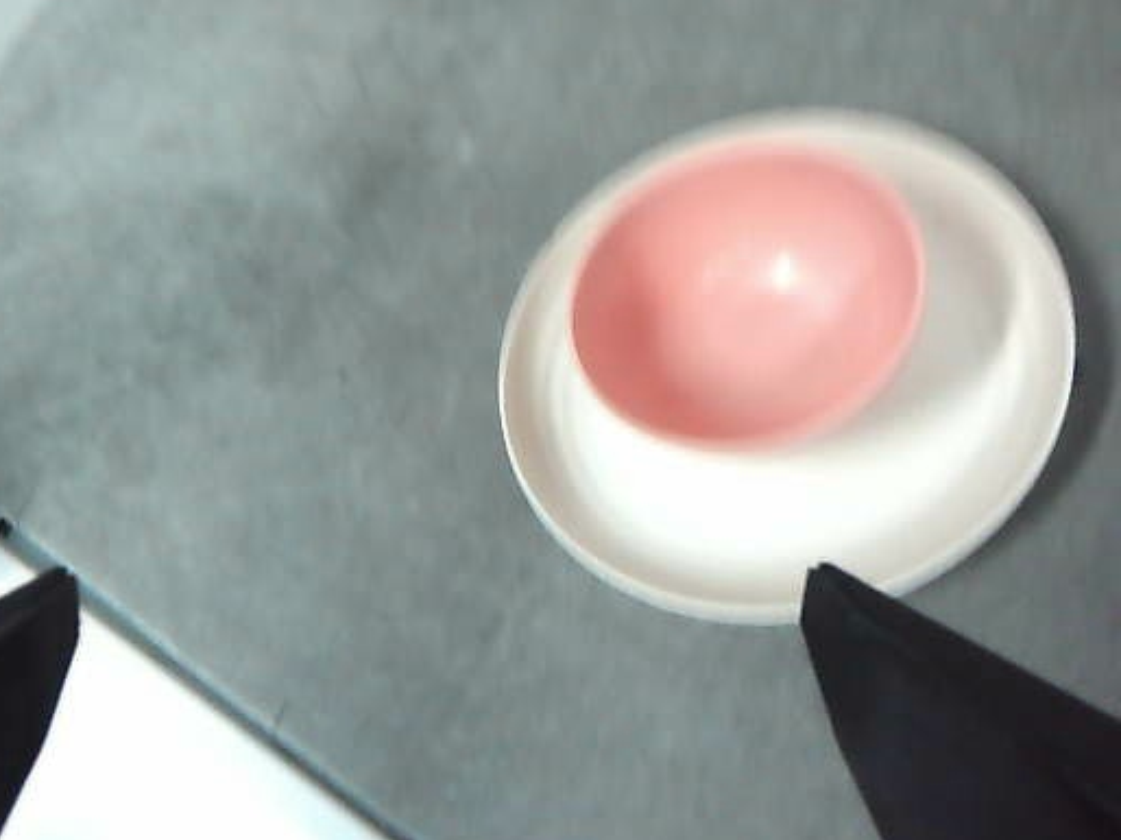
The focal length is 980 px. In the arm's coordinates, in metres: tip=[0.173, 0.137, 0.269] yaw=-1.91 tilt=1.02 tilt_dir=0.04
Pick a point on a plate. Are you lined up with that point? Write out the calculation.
Plate: pixel (775, 522)
Where the gripper would land if it went straight down: (848, 819)
Gap right in the picture ≈ -0.004 m
Gap up in the picture ≈ 0.096 m
Picture right, in the arm's axes = (cos(yaw), sin(yaw)) = (cos(-1.91), sin(-1.91)) = (-0.333, -0.943)
Picture up, in the arm's axes = (-sin(yaw), cos(yaw)) = (0.943, -0.333)
Move = gap right × picture right + gap up × picture up = -0.004 × (-0.333, -0.943) + 0.096 × (0.943, -0.333) = (0.092, -0.028) m
Target = tip + move = (0.173, 0.137) + (0.092, -0.028) = (0.265, 0.109) m
Distance to move = √(0.092² + (-0.028)²) = 0.096 m
Lined up (within 0.02 m)? 0.096 ≥ 0.02, so no
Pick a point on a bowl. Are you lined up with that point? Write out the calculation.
Bowl: pixel (746, 286)
Where the gripper would land if it went straight down: (848, 819)
Gap right in the picture ≈ 0.001 m
Gap up in the picture ≈ 0.195 m
Picture right, in the arm's axes = (cos(yaw), sin(yaw)) = (cos(-1.91), sin(-1.91)) = (-0.333, -0.943)
Picture up, in the arm's axes = (-sin(yaw), cos(yaw)) = (0.943, -0.333)
Move = gap right × picture right + gap up × picture up = 0.001 × (-0.333, -0.943) + 0.195 × (0.943, -0.333) = (0.184, -0.066) m
Target = tip + move = (0.173, 0.137) + (0.184, -0.066) = (0.357, 0.071) m
Distance to move = √(0.184² + (-0.066)²) = 0.195 m
Lined up (within 0.02 m)? 0.195 ≥ 0.02, so no
